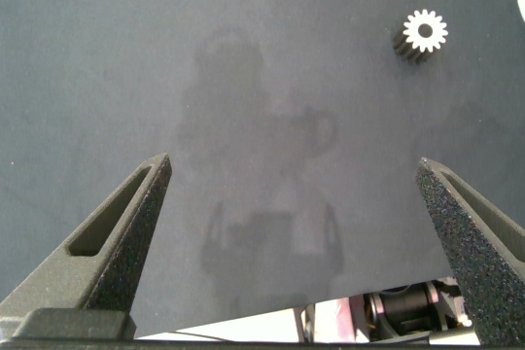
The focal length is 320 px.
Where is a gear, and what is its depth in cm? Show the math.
Pixel: (424, 33)
Edges: (404, 25), (439, 47)
Apparent size = sqrt((439 - 404)^2 + (47 - 25)^2) = 41 px
Real size: about 4.0 cm
Depth = focal length * real size / apparent size = 320 * 4.0 / 41 = 31.2 cm
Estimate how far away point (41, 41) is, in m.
0.317
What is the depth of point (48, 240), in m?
0.300
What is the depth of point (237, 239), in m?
0.305
